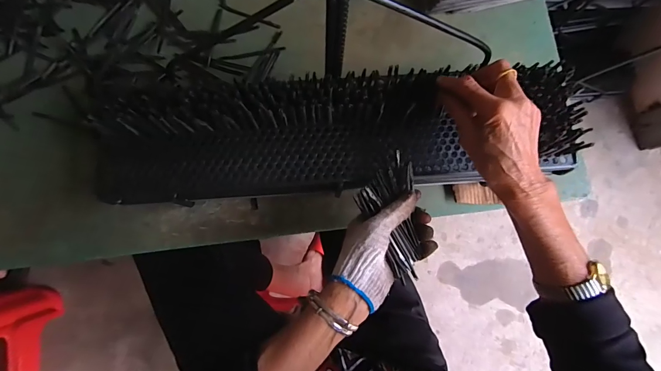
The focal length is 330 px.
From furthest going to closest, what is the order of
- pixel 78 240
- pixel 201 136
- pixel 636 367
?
pixel 78 240 → pixel 201 136 → pixel 636 367

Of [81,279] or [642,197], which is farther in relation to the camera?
[642,197]

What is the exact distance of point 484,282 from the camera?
3.504ft

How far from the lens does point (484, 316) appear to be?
1055 mm

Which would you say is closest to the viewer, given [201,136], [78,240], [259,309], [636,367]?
[636,367]

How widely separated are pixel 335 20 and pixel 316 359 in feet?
1.123

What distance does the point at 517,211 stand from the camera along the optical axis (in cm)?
33.3

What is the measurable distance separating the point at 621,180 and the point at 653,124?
209 millimetres

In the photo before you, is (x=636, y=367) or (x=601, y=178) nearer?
(x=636, y=367)

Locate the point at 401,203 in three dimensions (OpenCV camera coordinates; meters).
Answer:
(0.078, 0.020, 0.370)

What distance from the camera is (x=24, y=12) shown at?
527 millimetres

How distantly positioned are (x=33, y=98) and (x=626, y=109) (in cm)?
165.8

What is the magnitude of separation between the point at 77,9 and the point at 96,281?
0.842 metres

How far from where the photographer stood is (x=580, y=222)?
1.149 m

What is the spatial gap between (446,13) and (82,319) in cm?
128.1

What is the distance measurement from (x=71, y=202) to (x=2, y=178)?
11.6 cm

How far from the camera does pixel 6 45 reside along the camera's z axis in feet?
1.725

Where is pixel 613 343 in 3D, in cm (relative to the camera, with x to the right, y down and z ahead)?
(25.6, 14.3, 30.2)

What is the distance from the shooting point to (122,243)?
0.491 meters

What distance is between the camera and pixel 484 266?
42.22 inches

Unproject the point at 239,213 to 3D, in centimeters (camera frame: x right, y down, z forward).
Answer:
(-13.5, 4.2, 49.7)

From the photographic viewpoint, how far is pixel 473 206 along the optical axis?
50.3 cm

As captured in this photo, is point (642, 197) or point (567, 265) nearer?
point (567, 265)
